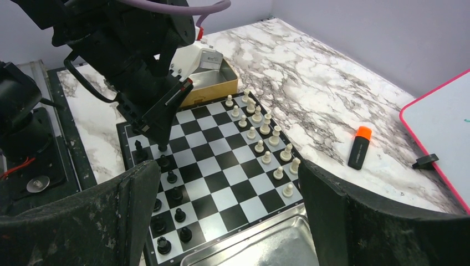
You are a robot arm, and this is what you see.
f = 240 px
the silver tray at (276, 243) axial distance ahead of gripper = 0.7 inches
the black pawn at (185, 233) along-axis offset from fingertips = 0.9 inches
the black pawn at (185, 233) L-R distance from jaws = left 2.4 inches
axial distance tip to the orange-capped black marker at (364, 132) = 8.9 inches
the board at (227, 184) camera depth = 14.8 inches
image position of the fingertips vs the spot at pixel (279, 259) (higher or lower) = higher
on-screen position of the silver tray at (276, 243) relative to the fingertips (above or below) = below
